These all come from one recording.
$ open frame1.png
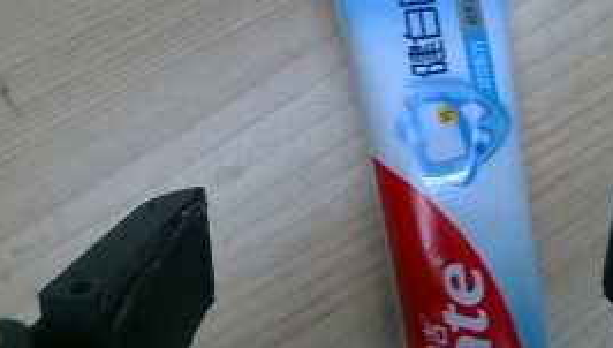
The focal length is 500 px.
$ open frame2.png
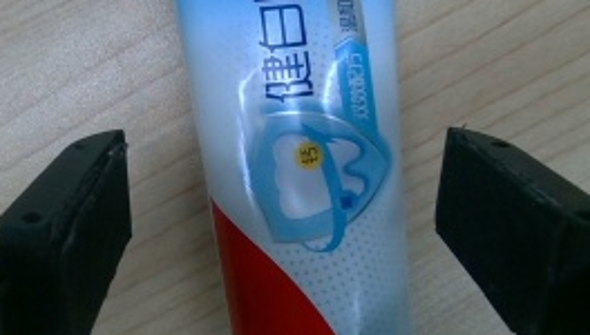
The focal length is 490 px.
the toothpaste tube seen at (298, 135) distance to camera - 10.1 cm
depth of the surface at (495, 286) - 8.8 cm
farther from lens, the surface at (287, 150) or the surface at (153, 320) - the surface at (153, 320)
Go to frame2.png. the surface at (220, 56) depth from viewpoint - 10.1 cm
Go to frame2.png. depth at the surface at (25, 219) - 6.3 cm
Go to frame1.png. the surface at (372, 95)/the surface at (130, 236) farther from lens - the surface at (372, 95)
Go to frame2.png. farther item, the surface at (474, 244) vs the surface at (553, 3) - the surface at (553, 3)
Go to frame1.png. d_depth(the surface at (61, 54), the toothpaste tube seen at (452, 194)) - 4.6 cm
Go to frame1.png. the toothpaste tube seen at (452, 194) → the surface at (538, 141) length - 4.5 cm
